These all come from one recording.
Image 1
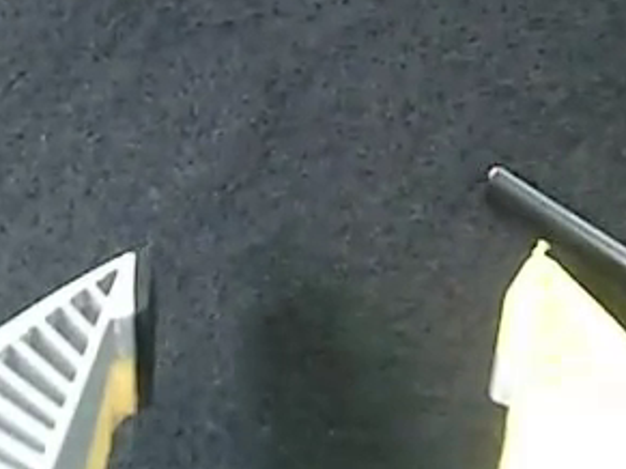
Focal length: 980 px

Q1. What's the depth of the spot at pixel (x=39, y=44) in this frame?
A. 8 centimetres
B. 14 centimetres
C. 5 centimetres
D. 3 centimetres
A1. B

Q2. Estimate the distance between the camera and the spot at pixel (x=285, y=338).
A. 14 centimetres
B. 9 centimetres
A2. A

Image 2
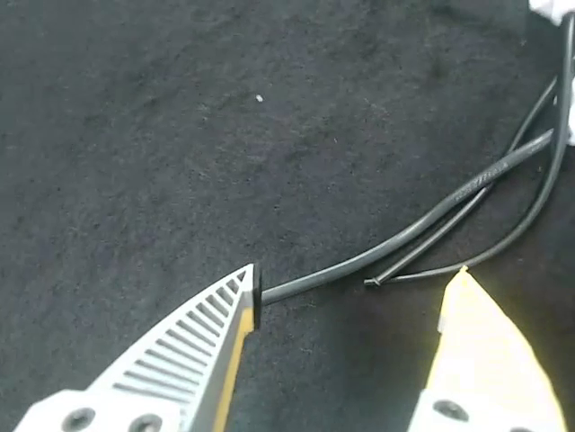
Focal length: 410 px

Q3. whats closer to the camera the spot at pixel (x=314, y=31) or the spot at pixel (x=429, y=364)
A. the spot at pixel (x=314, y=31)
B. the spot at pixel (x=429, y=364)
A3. B

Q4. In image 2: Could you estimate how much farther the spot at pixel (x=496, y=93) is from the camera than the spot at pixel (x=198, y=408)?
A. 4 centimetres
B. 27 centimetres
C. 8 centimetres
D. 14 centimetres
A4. C

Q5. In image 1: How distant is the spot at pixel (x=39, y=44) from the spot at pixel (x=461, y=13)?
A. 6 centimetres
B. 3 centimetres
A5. A

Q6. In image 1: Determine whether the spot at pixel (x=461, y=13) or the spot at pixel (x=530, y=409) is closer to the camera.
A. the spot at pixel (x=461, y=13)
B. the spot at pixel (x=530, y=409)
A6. B

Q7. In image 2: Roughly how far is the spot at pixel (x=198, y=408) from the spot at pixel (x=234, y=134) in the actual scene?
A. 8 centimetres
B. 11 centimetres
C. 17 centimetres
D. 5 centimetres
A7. B

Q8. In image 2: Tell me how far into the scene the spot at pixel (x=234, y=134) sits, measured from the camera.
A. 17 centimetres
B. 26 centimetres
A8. A

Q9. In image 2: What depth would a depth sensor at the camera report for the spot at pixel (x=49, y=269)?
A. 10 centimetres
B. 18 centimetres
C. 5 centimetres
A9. B

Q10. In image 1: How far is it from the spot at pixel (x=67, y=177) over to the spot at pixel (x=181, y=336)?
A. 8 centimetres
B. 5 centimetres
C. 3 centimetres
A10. C

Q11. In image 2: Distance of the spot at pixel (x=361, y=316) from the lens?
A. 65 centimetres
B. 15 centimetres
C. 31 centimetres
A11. B

